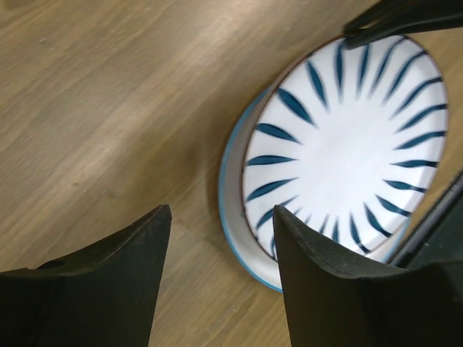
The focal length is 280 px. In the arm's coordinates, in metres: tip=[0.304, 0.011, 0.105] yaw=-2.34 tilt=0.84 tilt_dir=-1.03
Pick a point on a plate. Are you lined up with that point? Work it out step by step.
Plate: pixel (344, 150)
Going straight down, the gripper lands at: (195, 191)
Error right in the picture ≈ 0.126 m
Error up in the picture ≈ 0.035 m
Picture right, in the arm's axes = (cos(yaw), sin(yaw)) = (cos(-2.34), sin(-2.34)) = (-0.696, -0.718)
Picture up, in the arm's axes = (-sin(yaw), cos(yaw)) = (0.718, -0.696)
Move = error right * picture right + error up * picture up = 0.126 * (-0.696, -0.718) + 0.035 * (0.718, -0.696) = (-0.063, -0.115) m
New position = tip + move = (0.304, 0.011) + (-0.063, -0.115) = (0.241, -0.104) m
Length of the move = sqrt((-0.063)^2 + (-0.115)^2) = 0.131 m
Lined up (within 0.02 m)? 0.131 >= 0.02, so no
